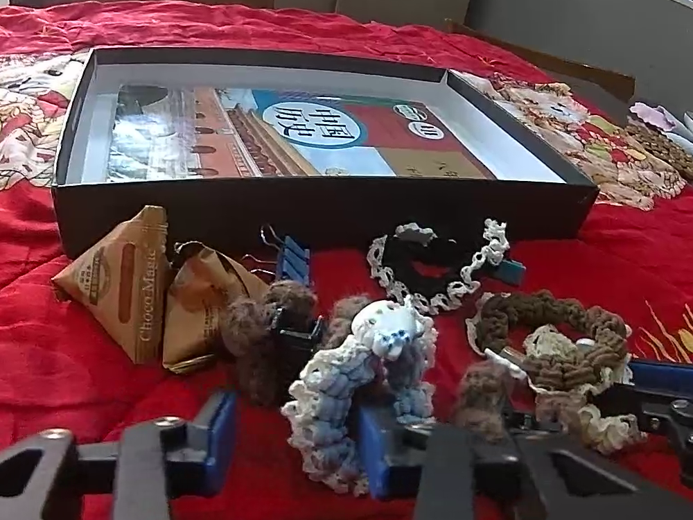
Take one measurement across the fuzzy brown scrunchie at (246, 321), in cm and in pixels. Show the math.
Physical span ≈ 4.3 cm
Edge pixels: (244, 395), (277, 281)
Span in the image = √((277 − 244)² + (395 − 281)²) = 119 px
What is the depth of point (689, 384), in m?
0.176
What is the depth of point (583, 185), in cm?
28.6
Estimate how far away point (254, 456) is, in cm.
16.7
